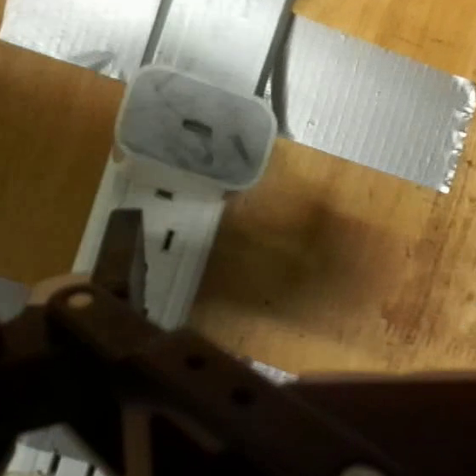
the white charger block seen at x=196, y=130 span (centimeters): 4
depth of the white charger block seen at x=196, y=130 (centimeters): 17
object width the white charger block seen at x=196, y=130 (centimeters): 3
